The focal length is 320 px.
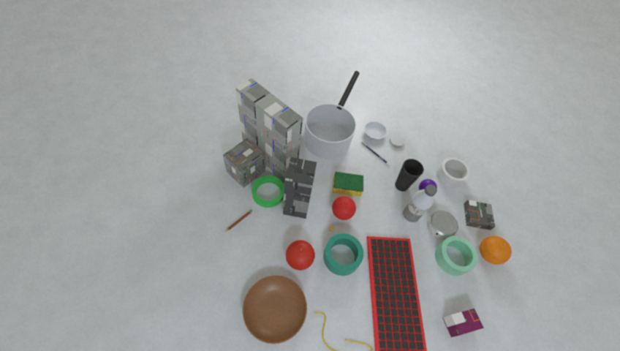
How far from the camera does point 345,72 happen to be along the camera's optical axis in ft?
4.421

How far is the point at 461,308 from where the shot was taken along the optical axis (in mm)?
874

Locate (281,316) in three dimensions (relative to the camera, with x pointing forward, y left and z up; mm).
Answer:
(818, 71, -358)

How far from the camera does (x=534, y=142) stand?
4.042 ft

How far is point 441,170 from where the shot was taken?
3.519 feet

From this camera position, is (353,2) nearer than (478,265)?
No

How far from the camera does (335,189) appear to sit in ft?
3.296

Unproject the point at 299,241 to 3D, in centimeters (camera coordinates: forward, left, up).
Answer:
(86.5, 2.8, -17.7)

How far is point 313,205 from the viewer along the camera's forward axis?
0.999 m

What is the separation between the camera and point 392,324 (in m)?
0.824

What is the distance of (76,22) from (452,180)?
1620 mm

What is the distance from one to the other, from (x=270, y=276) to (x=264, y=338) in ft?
0.475

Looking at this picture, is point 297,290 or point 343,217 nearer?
point 297,290

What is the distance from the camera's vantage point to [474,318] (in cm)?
81.4

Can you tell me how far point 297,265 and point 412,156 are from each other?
582mm

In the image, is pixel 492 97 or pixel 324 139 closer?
pixel 324 139

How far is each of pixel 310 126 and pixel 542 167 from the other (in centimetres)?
85.5
